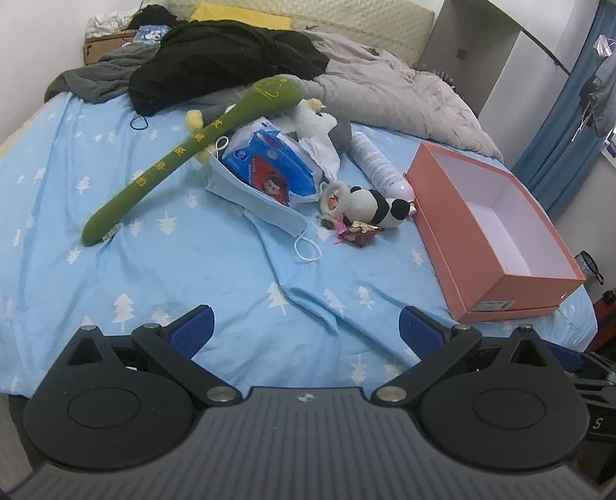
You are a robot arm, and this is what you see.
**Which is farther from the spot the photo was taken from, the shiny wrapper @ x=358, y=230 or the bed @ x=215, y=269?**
shiny wrapper

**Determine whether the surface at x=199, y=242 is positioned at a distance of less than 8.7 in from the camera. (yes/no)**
no

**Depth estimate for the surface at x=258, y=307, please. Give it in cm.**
33.5

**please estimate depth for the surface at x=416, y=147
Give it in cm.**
75.7

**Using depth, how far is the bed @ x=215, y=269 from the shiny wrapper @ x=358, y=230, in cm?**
21.8

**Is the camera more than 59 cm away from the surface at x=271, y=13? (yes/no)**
yes

